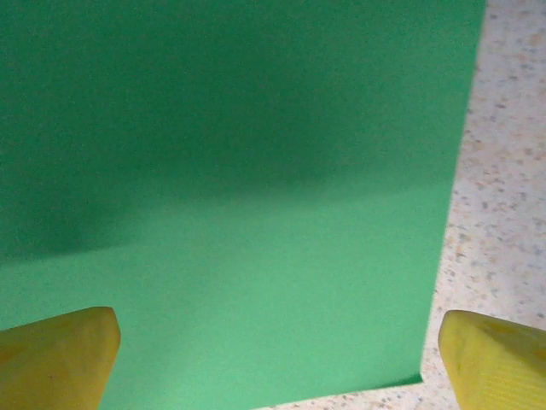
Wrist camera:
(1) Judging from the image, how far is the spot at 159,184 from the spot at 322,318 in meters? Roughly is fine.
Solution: about 0.09 meters
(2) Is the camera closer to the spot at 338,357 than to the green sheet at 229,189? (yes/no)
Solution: no
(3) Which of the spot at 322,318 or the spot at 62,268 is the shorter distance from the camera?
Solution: the spot at 62,268
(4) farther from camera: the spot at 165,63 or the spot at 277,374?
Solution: the spot at 277,374
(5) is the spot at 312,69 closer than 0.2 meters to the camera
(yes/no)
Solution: yes
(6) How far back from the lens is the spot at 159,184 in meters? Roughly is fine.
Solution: about 0.11 meters
